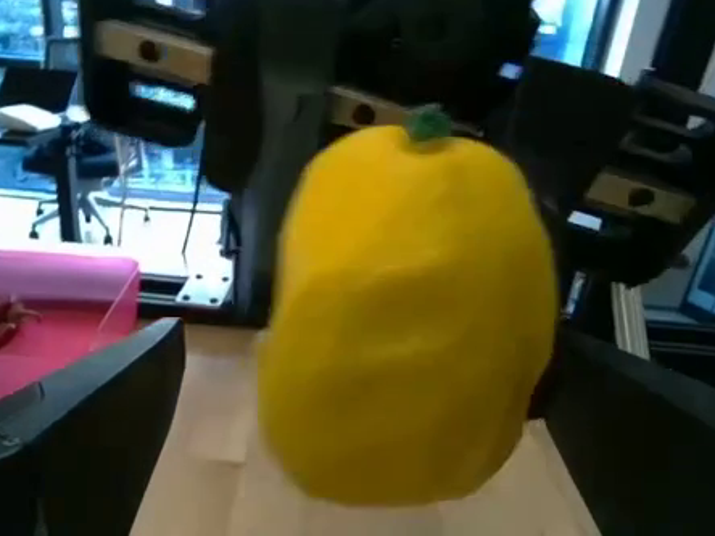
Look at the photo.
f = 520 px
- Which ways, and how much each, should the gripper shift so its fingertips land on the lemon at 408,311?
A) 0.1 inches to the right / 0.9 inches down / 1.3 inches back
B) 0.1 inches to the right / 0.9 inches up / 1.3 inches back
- B)
